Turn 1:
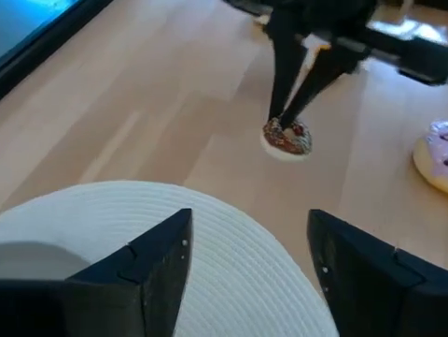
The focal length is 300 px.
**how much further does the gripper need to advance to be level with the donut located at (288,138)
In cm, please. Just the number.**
14.6

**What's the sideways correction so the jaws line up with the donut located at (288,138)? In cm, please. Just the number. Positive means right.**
4.6

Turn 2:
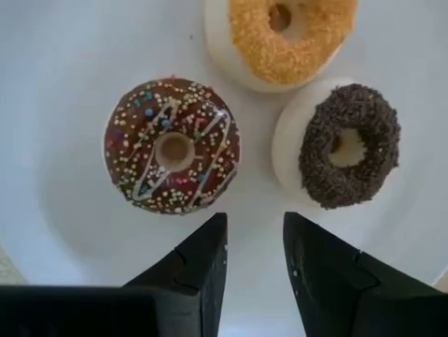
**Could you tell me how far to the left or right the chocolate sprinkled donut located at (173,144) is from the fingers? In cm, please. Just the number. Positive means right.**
-2.3

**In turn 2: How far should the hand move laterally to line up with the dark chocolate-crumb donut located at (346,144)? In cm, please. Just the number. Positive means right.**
3.9

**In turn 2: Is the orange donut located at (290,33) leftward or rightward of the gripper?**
right

